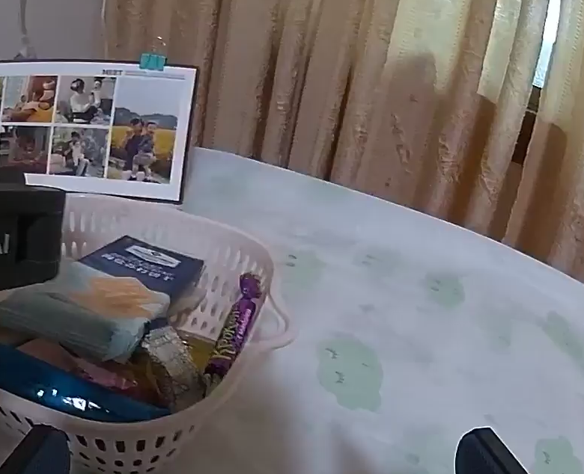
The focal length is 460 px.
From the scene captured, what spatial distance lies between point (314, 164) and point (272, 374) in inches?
30.74

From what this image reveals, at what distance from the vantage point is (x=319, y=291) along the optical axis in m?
0.28

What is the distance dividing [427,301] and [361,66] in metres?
0.66

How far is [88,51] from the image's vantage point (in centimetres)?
110.2

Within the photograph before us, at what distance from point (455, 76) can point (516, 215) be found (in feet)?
1.00

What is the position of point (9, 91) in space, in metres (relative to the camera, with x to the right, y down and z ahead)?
(-0.291, -0.164, 0.402)

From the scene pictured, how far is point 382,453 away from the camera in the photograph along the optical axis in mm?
175

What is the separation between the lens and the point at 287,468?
0.16m

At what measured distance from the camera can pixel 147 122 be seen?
1.407 feet

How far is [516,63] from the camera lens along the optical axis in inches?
29.14

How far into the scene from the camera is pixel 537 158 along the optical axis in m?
0.82

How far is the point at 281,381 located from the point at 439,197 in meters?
0.75

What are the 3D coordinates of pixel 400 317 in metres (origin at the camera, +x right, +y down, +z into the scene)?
(0.068, 0.049, 0.279)

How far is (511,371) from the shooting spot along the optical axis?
251 millimetres

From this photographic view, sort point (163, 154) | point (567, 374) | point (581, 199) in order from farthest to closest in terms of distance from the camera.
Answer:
1. point (581, 199)
2. point (163, 154)
3. point (567, 374)

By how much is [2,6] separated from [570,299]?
3.867 ft

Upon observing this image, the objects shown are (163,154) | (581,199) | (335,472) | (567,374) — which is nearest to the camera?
(335,472)

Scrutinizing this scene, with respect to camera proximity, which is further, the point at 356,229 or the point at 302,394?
the point at 356,229

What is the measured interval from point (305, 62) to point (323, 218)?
638 mm

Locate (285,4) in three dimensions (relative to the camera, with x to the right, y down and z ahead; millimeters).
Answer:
(-6, -498, 892)

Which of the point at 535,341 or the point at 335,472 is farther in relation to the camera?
the point at 535,341

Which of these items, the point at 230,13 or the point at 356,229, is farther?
the point at 230,13

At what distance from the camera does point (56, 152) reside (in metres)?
0.42
